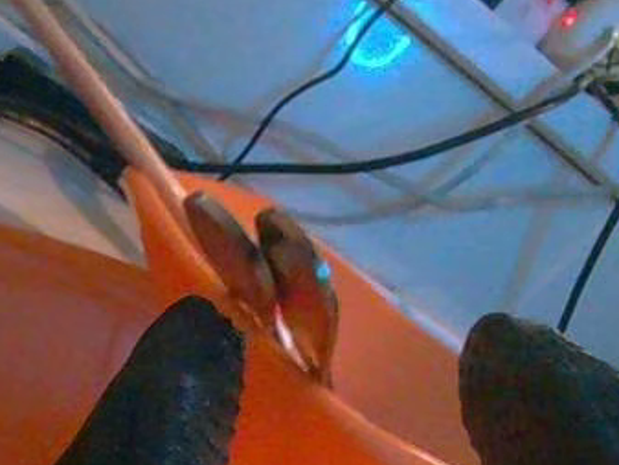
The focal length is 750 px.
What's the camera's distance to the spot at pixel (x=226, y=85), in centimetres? About 52.8 centimetres
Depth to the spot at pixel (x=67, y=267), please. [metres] About 0.245 metres
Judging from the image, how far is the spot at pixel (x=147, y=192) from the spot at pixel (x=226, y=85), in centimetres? About 36.7 centimetres
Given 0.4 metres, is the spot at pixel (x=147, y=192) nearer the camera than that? Yes
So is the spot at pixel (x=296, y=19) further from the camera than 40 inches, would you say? No
